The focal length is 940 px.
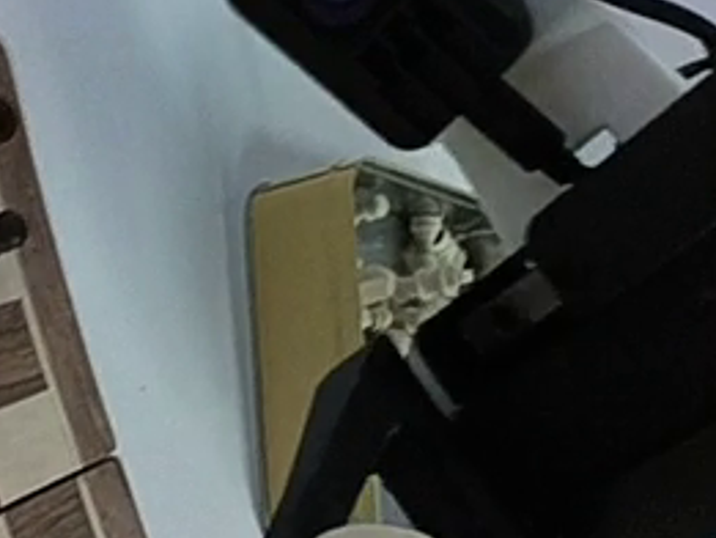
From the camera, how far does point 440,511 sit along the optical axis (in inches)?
6.61

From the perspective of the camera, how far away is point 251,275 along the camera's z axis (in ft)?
1.34

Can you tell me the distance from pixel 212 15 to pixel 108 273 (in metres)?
0.14

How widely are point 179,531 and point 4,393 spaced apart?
110 millimetres

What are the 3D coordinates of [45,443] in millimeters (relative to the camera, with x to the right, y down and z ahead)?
(-97, 55, 277)

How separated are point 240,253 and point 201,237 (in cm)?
2.4

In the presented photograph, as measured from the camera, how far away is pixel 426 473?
0.17m

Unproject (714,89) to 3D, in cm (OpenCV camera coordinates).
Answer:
(5.5, -2.7, 13.5)

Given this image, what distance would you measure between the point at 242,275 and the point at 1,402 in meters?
0.16

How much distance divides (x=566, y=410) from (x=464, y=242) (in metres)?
0.37

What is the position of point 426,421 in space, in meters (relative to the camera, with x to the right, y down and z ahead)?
(0.013, 0.029, 0.174)

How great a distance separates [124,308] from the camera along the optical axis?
34.6cm

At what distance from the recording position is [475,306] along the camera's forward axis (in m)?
0.18

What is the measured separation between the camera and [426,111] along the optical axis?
16.7cm

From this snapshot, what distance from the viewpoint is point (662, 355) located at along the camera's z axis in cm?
15.9

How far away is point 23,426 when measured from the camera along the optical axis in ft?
0.89

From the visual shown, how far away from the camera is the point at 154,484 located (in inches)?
13.51

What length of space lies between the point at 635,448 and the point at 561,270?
3.6 centimetres
